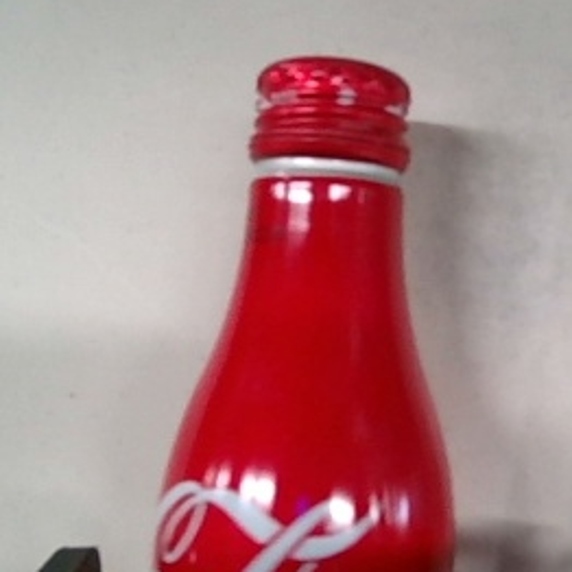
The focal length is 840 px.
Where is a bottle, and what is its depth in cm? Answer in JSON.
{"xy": [304, 518], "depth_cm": 13.2}
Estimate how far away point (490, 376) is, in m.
0.184
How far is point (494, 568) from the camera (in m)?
0.182
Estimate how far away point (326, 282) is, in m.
0.146
